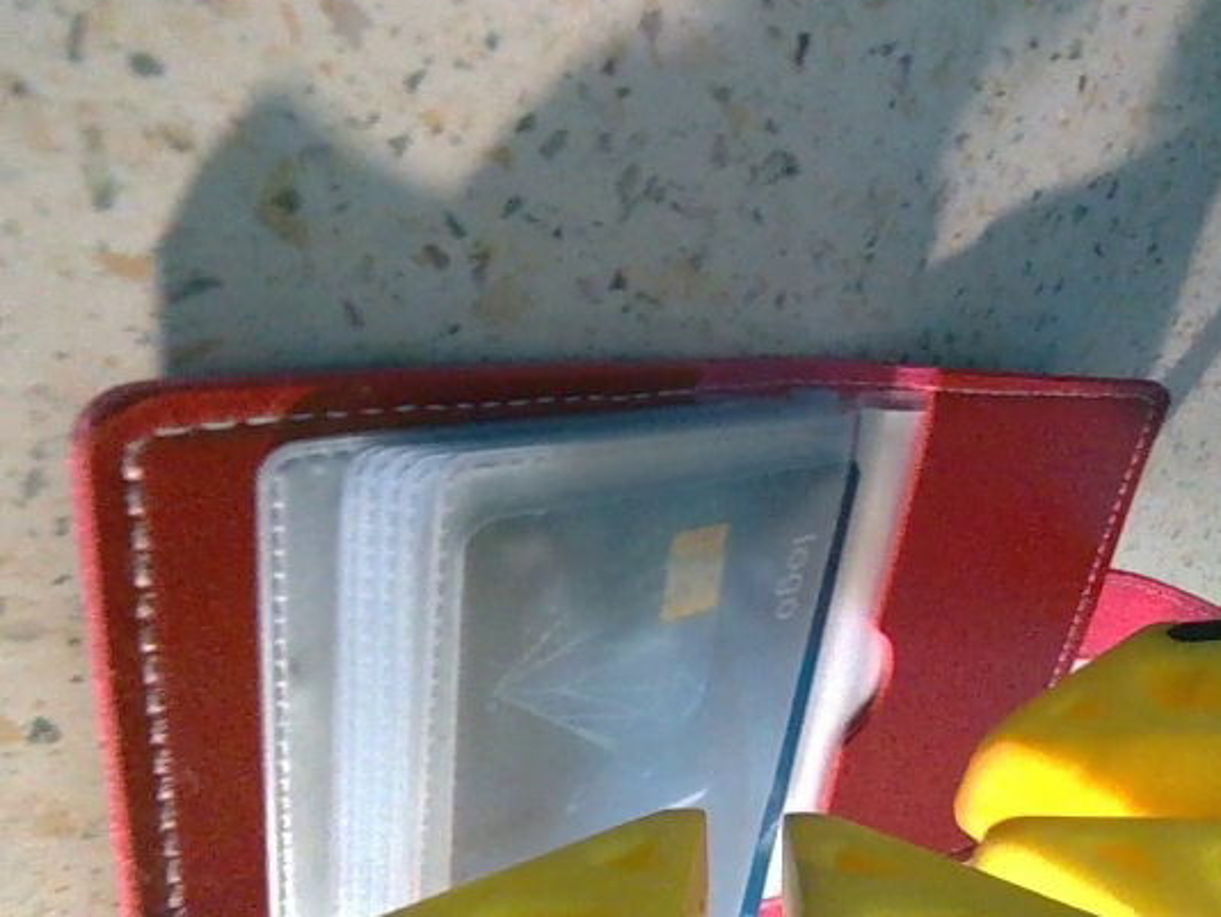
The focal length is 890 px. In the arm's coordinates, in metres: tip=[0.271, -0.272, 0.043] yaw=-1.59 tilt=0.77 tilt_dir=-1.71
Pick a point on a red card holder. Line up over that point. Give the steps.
Red card holder: at (1034, 458)
Going straight down, the gripper lands at: (635, 762)
Gap right in the image ≈ 0.088 m
Gap up in the image ≈ 0.009 m
Image right, in the arm's axes = (cos(yaw), sin(yaw)) = (cos(-1.59), sin(-1.59)) = (-0.019, -1.000)
Image up, in the arm's axes = (-sin(yaw), cos(yaw)) = (1.000, -0.019)
Move = gap right × image right + gap up × image up = 0.088 × (-0.019, -1.000) + 0.009 × (1.000, -0.019) = (0.007, -0.088) m
Target = tip + move = (0.271, -0.272) + (0.007, -0.088) = (0.278, -0.360) m
Distance to move = √(0.007² + (-0.088)²) = 0.088 m
Lined up to begin with (within 0.02 m)? 0.088 ≥ 0.02, so no
